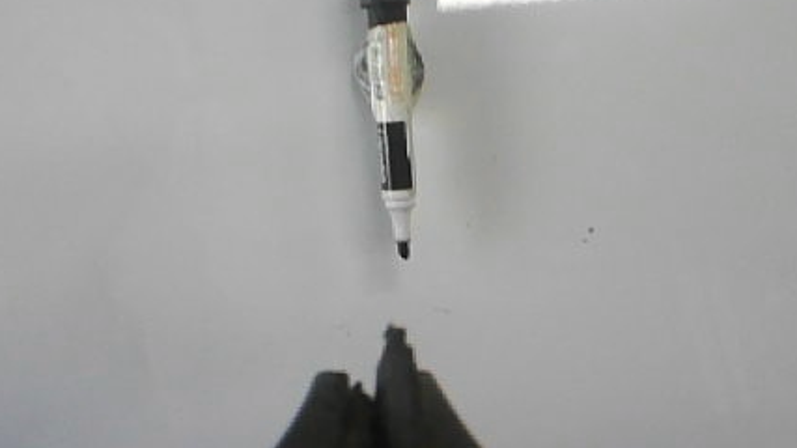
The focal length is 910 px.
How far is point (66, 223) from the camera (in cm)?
40.8
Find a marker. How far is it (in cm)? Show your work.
Position in the image: (387, 64)
Endpoints: (363, 87), (419, 87)
Apparent span = 419 − 363 = 56 px
True span ≈ 2.4 cm
Depth = focal length × true span / apparent span = 910 × 2.4 / 56 = 39.0 cm
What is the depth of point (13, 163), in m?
0.404
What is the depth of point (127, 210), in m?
0.407
